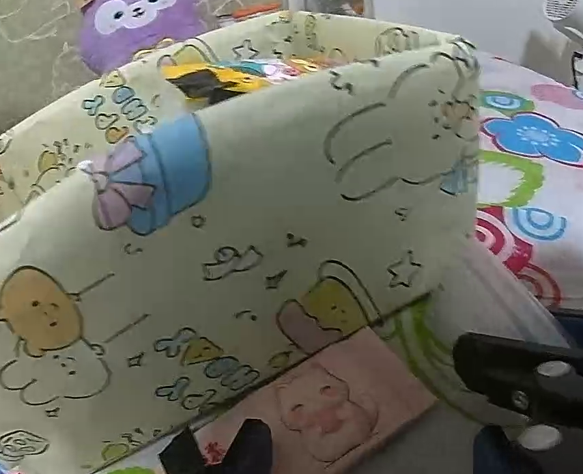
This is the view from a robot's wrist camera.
camera depth of the spot at pixel 250,110: 9.1 centimetres
sensor-to-spot at pixel 329,174 distance: 10.6 centimetres
the spot at pixel 189,200 depth from viewpoint: 9.3 centimetres
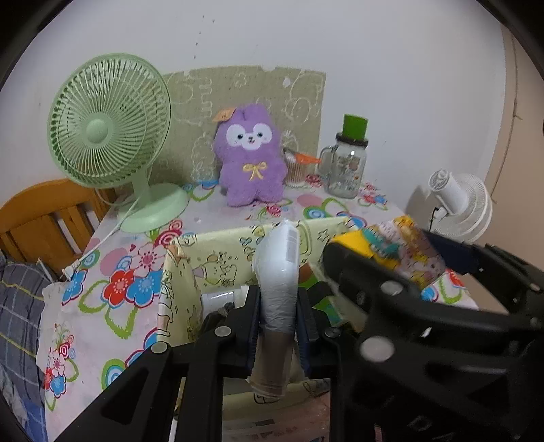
camera depth of the spot at pixel 143,134: 22.4 centimetres
sensor-to-spot at pixel 354,205 distance: 43.6 centimetres
the spot at pixel 393,172 depth from viewpoint: 60.2 centimetres
